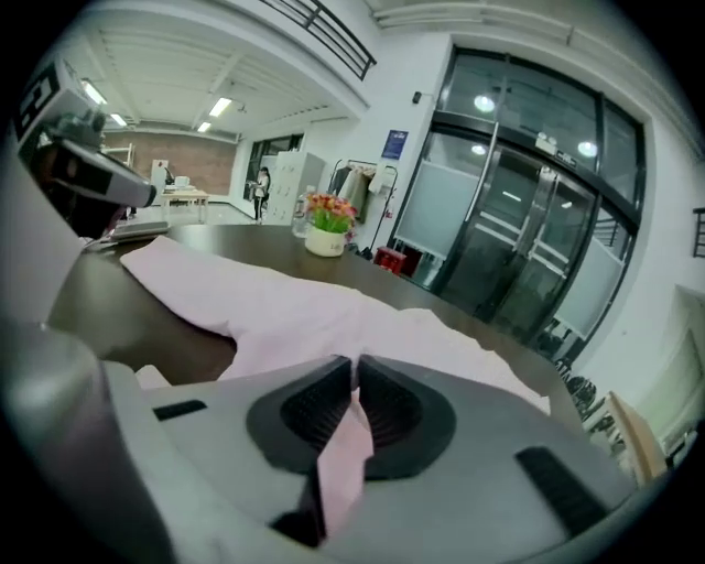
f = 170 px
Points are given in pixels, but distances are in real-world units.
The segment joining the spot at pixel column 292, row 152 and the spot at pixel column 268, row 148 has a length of 9.8 ft.
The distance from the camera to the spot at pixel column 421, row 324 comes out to 1.0 ft.
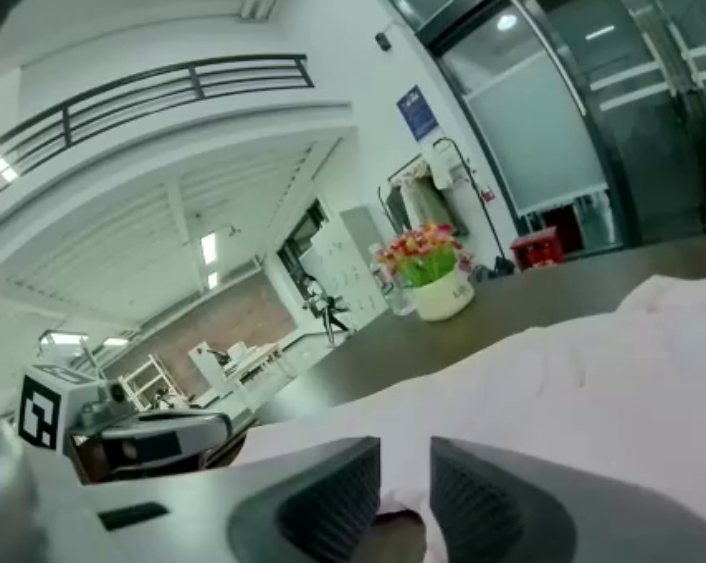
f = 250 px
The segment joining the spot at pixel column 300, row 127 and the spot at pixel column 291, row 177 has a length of 5.5 ft.
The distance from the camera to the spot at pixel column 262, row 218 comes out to 16.3 ft.
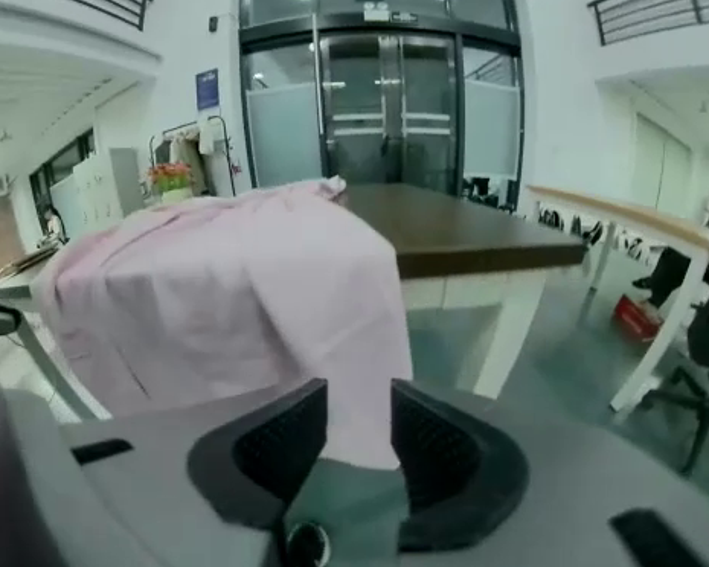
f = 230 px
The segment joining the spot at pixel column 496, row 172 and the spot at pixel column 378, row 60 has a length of 6.7 ft.
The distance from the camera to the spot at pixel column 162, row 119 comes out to 6.3 ft.
